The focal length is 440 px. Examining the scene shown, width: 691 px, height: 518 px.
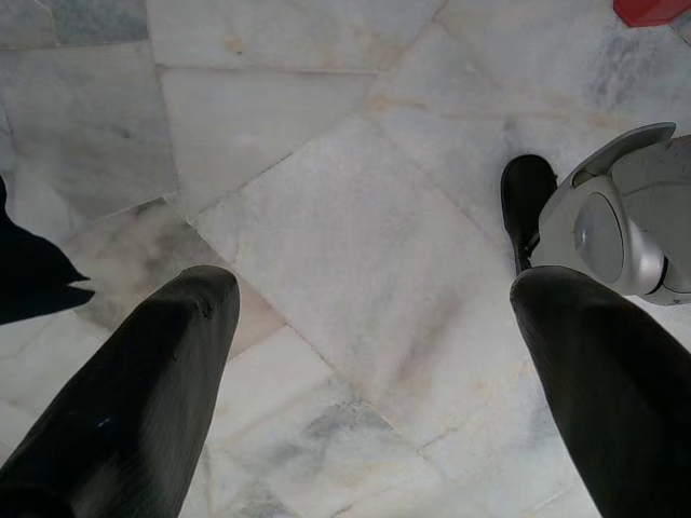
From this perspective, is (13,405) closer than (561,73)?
No

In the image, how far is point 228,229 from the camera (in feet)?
2.209

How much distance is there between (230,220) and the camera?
26.35 inches

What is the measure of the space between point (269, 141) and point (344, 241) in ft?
0.589

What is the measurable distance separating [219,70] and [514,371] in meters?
0.605

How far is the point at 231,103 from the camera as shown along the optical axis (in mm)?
632

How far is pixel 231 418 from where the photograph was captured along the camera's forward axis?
0.745 meters

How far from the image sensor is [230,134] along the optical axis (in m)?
0.641

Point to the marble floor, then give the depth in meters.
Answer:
(323, 217), 0.639 meters

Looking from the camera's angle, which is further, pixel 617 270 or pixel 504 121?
pixel 504 121

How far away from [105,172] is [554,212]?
2.169 ft

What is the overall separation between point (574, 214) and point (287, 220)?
0.422 meters

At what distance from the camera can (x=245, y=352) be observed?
71.2cm

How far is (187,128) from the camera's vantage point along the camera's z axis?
2.148 feet

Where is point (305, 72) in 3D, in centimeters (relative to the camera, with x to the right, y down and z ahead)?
(-6.0, -25.3, 60.2)

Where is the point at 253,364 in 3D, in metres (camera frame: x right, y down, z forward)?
(-0.156, 0.175, 0.714)

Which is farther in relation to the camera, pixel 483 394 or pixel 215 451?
pixel 215 451

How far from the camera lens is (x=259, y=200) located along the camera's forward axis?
653mm
